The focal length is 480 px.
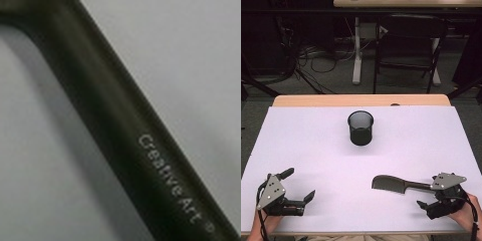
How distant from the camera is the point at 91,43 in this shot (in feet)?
0.466

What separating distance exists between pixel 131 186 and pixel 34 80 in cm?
4.5

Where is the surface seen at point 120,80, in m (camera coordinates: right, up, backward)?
(-0.001, 0.011, -0.138)

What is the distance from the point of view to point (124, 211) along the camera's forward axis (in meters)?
0.142

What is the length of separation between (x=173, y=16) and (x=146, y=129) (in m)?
0.057

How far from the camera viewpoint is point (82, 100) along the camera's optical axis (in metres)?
0.137

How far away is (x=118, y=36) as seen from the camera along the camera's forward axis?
6.44 inches

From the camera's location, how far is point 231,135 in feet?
0.533

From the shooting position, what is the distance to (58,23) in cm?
14.3

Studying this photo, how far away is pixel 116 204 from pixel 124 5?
0.070 m

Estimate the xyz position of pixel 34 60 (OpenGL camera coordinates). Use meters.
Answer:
(-0.028, 0.019, -0.151)

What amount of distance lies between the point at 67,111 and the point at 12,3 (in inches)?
1.50

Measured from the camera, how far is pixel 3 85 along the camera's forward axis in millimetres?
145

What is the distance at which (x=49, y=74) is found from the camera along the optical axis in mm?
151

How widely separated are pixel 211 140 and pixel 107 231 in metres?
0.046

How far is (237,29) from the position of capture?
0.180 metres

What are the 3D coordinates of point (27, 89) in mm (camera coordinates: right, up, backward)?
(-29, 10, -146)
